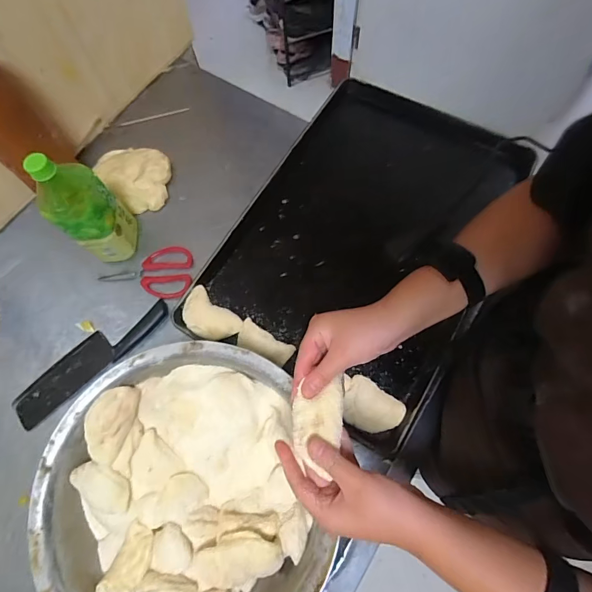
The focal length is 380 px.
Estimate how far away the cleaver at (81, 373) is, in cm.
61.7
